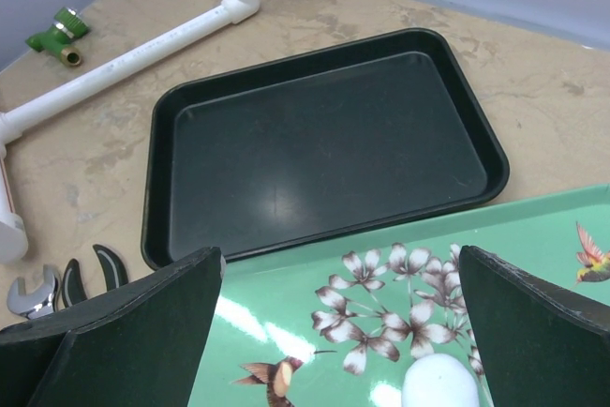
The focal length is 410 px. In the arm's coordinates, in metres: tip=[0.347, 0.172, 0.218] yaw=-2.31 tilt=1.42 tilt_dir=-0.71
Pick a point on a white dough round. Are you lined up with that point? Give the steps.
White dough round: at (439, 385)
Going straight down, the gripper lands at: (379, 367)
Gap right in the image: about 0.042 m
Gap up in the image: about -0.017 m
Image right, in the arm's axes = (cos(yaw), sin(yaw)) = (cos(-2.31), sin(-2.31)) = (-0.674, -0.739)
Image up, in the arm's axes = (-sin(yaw), cos(yaw)) = (0.739, -0.674)
Move = gap right * image right + gap up * image up = 0.042 * (-0.674, -0.739) + (-0.017) * (0.739, -0.674) = (-0.041, -0.020) m
New position = tip + move = (0.347, 0.172) + (-0.041, -0.020) = (0.306, 0.152) m
Length of the move = sqrt((-0.041)^2 + (-0.020)^2) = 0.046 m
Lined up (within 0.02 m)? 0.046 >= 0.02, so no
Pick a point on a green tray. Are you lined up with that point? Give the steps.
Green tray: at (282, 285)
Going straight down, the gripper lands at: (379, 367)
Gap right in the image: about -0.080 m
Gap up in the image: about 0.067 m
Image right, in the arm's axes = (cos(yaw), sin(yaw)) = (cos(-2.31), sin(-2.31)) = (-0.674, -0.739)
Image up, in the arm's axes = (-sin(yaw), cos(yaw)) = (0.739, -0.674)
Move = gap right * image right + gap up * image up = -0.080 * (-0.674, -0.739) + 0.067 * (0.739, -0.674) = (0.103, 0.014) m
New position = tip + move = (0.347, 0.172) + (0.103, 0.014) = (0.450, 0.186) m
Length of the move = sqrt(0.103^2 + 0.014^2) = 0.104 m
Lined up (within 0.02 m)? 0.104 >= 0.02, so no
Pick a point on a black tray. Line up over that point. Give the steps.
Black tray: at (326, 143)
Going straight down, the gripper lands at: (379, 367)
Gap right in the image: about -0.045 m
Gap up in the image: about 0.219 m
Image right, in the arm's axes = (cos(yaw), sin(yaw)) = (cos(-2.31), sin(-2.31)) = (-0.674, -0.739)
Image up, in the arm's axes = (-sin(yaw), cos(yaw)) = (0.739, -0.674)
Move = gap right * image right + gap up * image up = -0.045 * (-0.674, -0.739) + 0.219 * (0.739, -0.674) = (0.192, -0.114) m
New position = tip + move = (0.347, 0.172) + (0.192, -0.114) = (0.539, 0.058) m
Length of the move = sqrt(0.192^2 + (-0.114)^2) = 0.223 m
Already lined up (within 0.02 m)? 0.223 >= 0.02, so no
